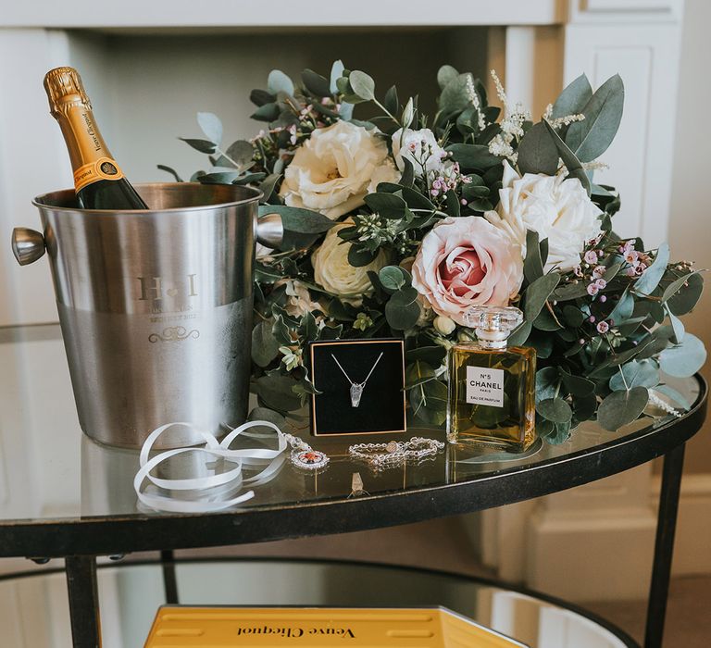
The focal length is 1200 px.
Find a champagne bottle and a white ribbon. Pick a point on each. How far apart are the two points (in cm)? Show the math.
Champagne bottle: pixel (87, 145), depth ≈ 100.6 cm
White ribbon: pixel (209, 480), depth ≈ 93.5 cm
Gap across the image ≈ 29.3 cm
Depth gap = 100.6 − 93.5 = 7.1 cm
Total distance = √(gap across the image² + depth gap²) = √(29.3² + 7.1²) = 30.1 cm
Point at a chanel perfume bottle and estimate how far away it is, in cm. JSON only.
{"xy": [492, 384], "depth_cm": 98.7}
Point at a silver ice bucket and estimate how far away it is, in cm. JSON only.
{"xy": [154, 306], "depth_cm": 94.5}
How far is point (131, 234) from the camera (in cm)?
91.9
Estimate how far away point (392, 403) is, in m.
1.02
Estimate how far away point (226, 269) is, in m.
0.97
